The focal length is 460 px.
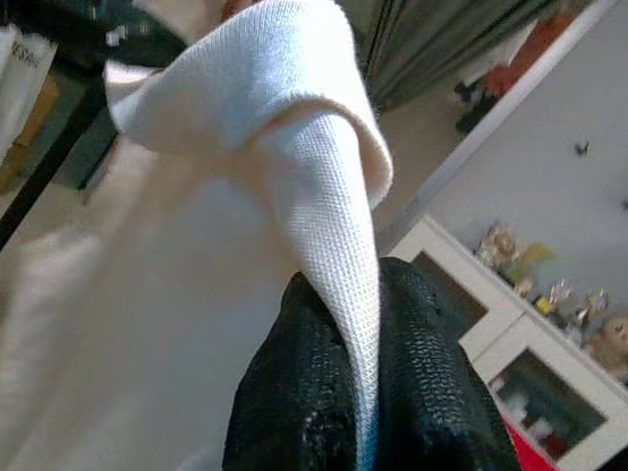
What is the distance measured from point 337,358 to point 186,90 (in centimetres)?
8.0

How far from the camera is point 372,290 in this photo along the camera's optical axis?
0.07 meters

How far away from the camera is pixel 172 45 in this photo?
0.25 m

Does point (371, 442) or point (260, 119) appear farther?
point (260, 119)

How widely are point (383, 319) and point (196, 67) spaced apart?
0.245 ft

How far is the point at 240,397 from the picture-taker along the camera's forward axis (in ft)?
0.20

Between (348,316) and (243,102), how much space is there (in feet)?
0.17

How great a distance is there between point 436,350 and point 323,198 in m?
0.03

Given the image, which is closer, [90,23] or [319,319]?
[319,319]

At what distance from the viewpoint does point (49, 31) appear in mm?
214

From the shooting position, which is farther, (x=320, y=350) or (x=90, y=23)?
(x=90, y=23)

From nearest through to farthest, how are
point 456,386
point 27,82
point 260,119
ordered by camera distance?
point 456,386 → point 260,119 → point 27,82

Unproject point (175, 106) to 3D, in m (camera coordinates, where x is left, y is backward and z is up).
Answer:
(0.036, -0.118, 0.034)

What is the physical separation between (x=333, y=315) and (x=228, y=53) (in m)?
0.07

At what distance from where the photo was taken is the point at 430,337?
63mm

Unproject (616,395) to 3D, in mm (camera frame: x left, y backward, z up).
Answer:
(-723, -1094, -384)

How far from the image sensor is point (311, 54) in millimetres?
86

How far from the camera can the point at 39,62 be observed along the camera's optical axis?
67.9 centimetres

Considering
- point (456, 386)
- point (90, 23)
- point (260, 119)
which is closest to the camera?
point (456, 386)

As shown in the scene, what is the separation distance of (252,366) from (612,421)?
132.4 centimetres

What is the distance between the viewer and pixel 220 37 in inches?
3.96

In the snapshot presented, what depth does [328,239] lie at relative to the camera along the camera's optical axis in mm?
70

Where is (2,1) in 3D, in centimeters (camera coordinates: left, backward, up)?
(13.9, -20.2, 10.5)
